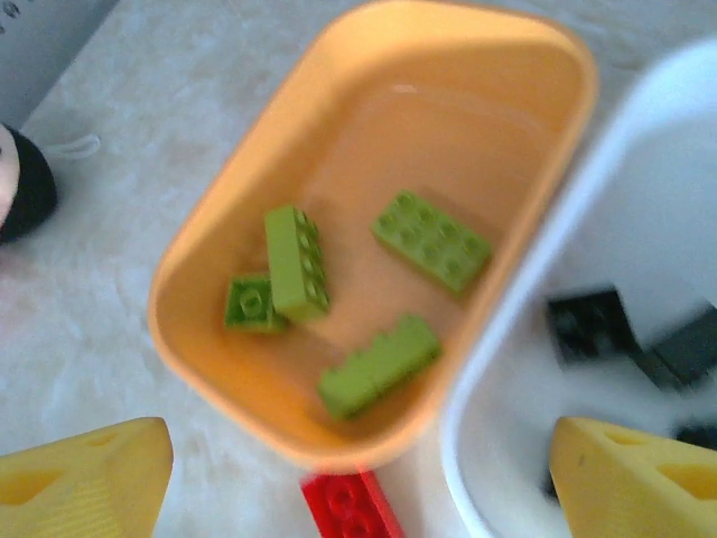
1. Taking horizontal pixel position as a number rising toward the right, does the lime brick at pixel <250, 305> score lower than the green brick at pixel <421, 234>?
Yes
2. From the camera's perspective, should a hand pushing the lime brick at pixel <250, 305> sideways toward the gripper start on its right or left side?
Left
